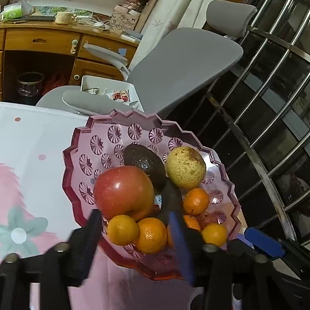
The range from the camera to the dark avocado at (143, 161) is 0.252 m.
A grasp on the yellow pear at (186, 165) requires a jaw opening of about 0.063 m.
